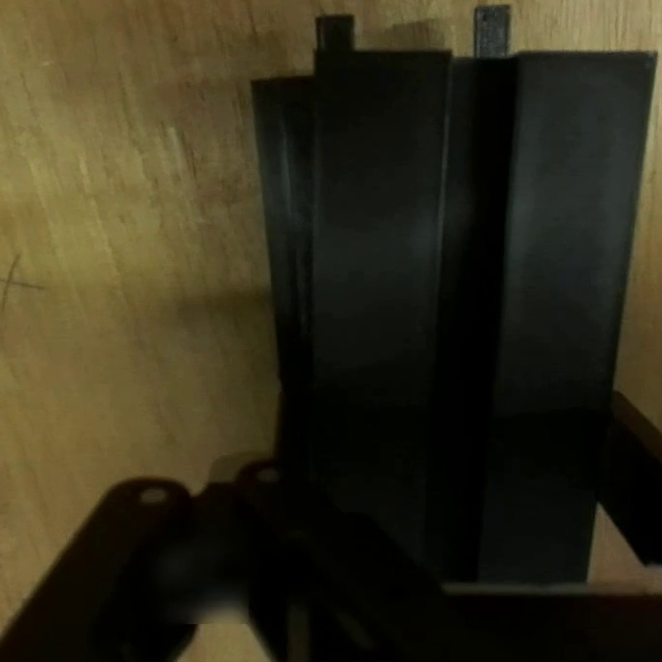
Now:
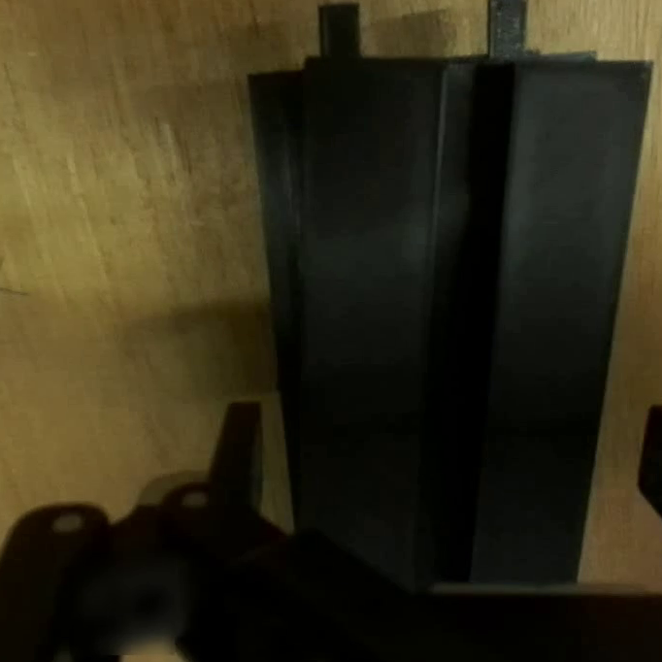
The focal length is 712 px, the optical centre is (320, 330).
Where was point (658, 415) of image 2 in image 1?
moved
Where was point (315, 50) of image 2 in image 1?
[311, 58]
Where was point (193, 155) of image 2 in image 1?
[197, 157]
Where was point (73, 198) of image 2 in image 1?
[85, 198]
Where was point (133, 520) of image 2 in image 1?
on the gripper
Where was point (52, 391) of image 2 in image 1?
[67, 380]
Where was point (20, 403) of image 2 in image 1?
[37, 391]
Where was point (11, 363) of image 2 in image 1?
[28, 353]
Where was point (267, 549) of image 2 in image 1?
on the gripper
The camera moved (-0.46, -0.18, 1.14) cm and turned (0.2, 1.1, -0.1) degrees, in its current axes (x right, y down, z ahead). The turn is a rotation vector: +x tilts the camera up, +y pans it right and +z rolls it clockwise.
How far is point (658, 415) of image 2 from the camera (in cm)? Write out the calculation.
In image 1: it moved, so can't triangulate
Depth ≈ 15.5 cm
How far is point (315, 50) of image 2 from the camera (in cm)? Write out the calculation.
In image 1: (311, 58)
Lens distortion: small
With the camera's turn undone = (311, 58) rotated by (-0.2, -1.1, 0.1) degrees = (298, 61)
Parallax in x = 298 - 315 = -17 px
Pixels from centre = 298 - 320 = -22 px
Depth = (focal length × move right - pixels from centre × move ahead) / parallax = (712 × (-0.46) - (-22) × 1.14) / (-17) = (-327.52 - (-25.08)) / (-17) = -302.44 / (-17) = 17.8 cm
